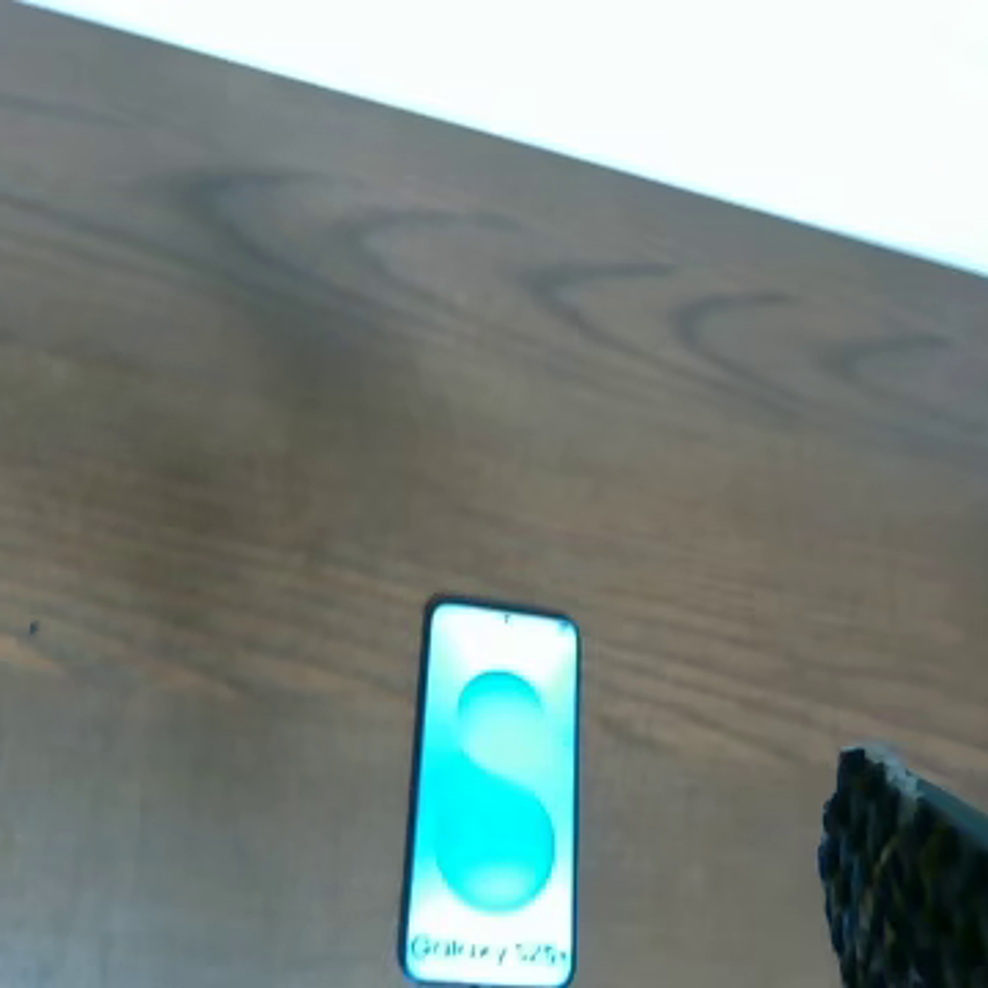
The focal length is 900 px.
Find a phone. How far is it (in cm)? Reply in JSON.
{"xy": [487, 931], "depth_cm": 37.3}
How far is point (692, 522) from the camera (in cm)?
47.9
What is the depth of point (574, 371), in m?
0.493
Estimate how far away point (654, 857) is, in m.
0.408
